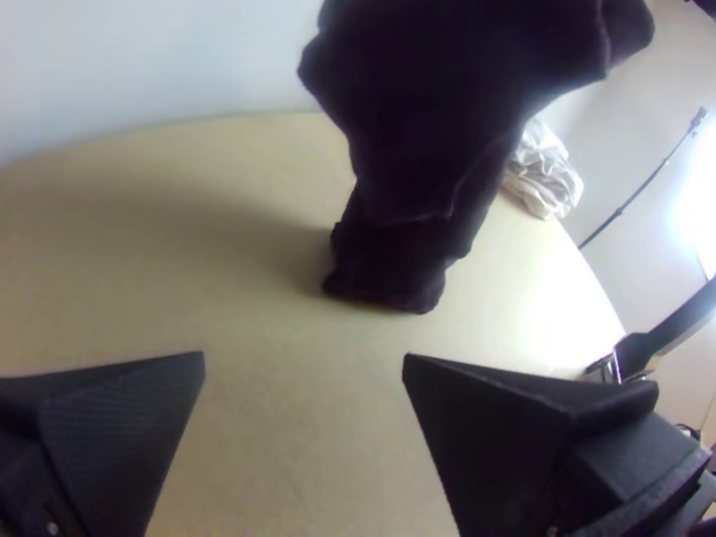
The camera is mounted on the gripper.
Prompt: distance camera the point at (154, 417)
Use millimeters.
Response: 67 millimeters

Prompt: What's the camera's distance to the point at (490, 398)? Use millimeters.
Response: 68 millimeters

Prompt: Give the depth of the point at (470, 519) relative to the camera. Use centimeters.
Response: 6.6 centimeters

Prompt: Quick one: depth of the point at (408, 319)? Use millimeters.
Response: 415 millimeters

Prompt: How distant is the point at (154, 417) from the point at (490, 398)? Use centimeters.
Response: 7.9 centimeters

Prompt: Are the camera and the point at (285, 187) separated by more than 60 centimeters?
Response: no

